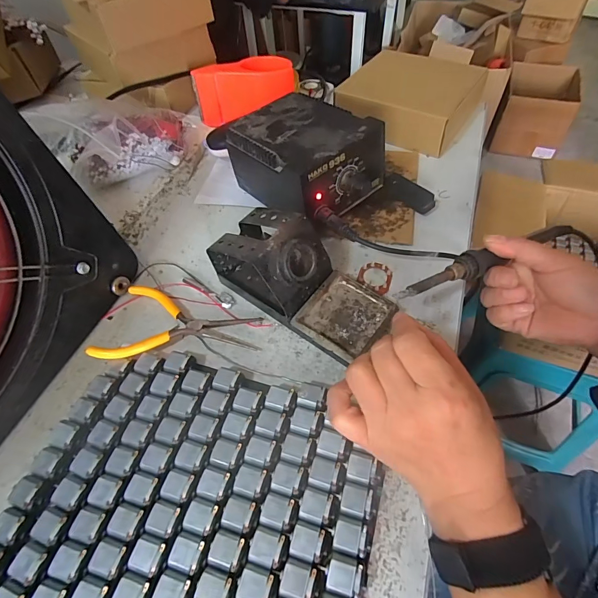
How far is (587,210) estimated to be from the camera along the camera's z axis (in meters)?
0.622

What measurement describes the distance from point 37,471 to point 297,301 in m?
0.226

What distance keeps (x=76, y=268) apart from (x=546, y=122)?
1.830 meters

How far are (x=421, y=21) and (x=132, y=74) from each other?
154.5 centimetres

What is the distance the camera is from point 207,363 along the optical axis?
1.072 feet

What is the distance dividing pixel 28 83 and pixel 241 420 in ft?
2.182

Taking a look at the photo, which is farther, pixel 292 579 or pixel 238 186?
pixel 238 186

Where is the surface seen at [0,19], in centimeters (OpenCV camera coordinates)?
(-46.6, -43.8, 56.5)

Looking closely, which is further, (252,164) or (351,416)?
(252,164)

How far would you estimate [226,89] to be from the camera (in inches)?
19.58

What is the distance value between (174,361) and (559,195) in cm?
67.4

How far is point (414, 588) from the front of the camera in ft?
0.754

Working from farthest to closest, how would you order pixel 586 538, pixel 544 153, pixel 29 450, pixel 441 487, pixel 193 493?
pixel 544 153, pixel 586 538, pixel 29 450, pixel 193 493, pixel 441 487

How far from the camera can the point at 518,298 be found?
0.281m

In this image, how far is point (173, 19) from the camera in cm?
48.3

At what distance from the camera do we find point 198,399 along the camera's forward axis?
29.4 cm

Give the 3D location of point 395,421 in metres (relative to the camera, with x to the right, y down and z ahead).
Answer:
(0.056, 0.071, 0.217)

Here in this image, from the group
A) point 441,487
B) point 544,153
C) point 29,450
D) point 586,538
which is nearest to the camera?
point 441,487

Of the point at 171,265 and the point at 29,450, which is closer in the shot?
the point at 29,450

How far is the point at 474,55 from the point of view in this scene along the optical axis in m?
1.261

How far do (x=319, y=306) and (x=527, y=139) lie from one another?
5.534 ft

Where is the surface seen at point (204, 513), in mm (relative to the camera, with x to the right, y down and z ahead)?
(-62, 139, 249)

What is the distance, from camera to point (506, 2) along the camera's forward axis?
1.287m
